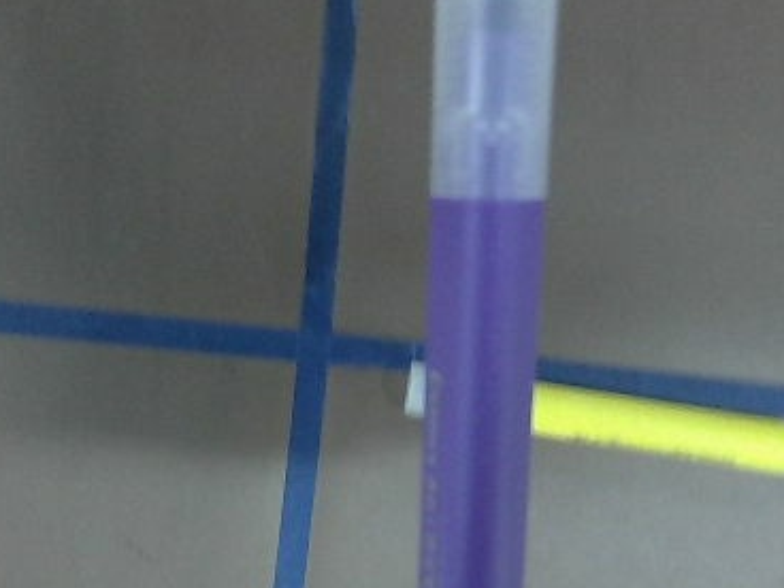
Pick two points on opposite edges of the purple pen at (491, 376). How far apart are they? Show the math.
True span ≈ 1.4 cm
Endpoints: (427, 375), (534, 378)
Apparent span = √((534 - 427)² + (378 - 375)²) = 107 px
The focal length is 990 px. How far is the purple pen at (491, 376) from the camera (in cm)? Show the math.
Distance = focal length × true span / apparent span = 990 × 1.4 / 107 = 13.0 cm
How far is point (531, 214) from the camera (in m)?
0.128
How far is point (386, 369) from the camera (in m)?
0.324
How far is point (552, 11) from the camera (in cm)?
12.6
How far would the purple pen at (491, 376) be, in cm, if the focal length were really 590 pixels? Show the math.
Distance = focal length × true span / apparent span = 590 × 1.4 / 107 = 7.7 cm
